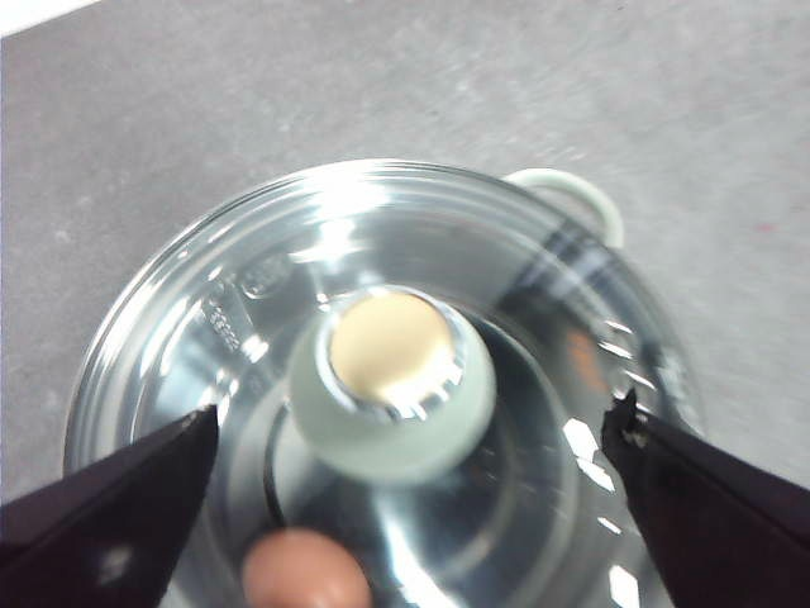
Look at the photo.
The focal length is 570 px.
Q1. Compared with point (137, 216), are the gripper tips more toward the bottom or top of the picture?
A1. bottom

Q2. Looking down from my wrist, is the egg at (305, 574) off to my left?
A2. yes

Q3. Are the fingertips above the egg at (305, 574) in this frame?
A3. yes

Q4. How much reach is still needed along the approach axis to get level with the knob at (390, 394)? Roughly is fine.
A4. 4 cm

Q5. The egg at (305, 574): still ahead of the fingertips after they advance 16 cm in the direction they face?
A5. no

